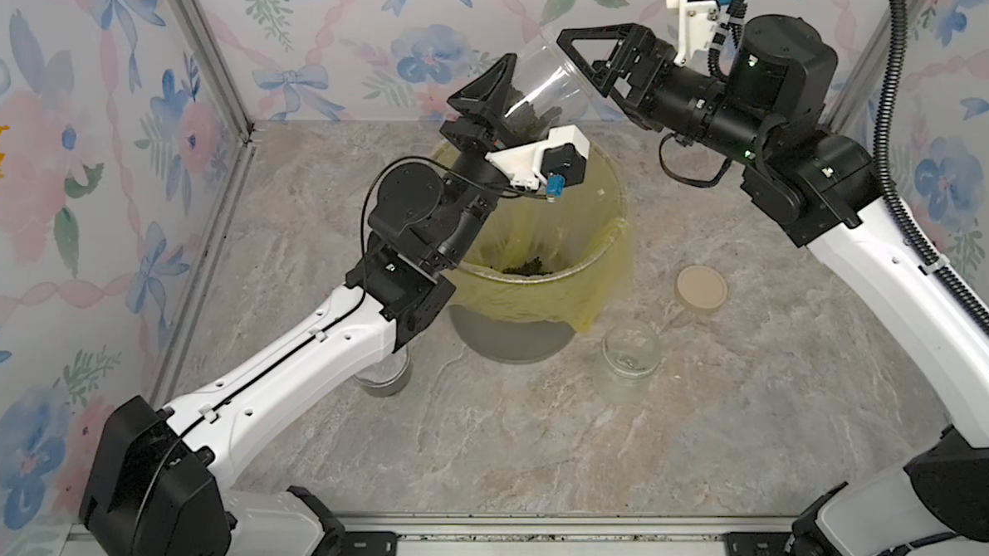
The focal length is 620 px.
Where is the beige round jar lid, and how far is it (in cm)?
(702, 287), 99.4 cm
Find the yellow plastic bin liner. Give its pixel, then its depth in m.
(545, 261), 0.968 m
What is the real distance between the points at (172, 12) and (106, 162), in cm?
30.7
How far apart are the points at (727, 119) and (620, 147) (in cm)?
68.3
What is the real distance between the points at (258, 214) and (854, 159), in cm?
95.5
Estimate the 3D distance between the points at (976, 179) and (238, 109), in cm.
125.5
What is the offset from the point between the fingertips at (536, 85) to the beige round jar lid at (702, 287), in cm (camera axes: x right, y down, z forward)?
28.4, 26.4, 35.2
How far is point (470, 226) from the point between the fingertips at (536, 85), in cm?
16.6
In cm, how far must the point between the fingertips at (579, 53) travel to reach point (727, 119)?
16.9
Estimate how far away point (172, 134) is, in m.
1.03
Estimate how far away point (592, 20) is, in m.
1.08
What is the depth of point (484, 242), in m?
0.94
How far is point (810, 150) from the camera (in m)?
0.50
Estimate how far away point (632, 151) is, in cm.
120.3
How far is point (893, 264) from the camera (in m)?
0.45
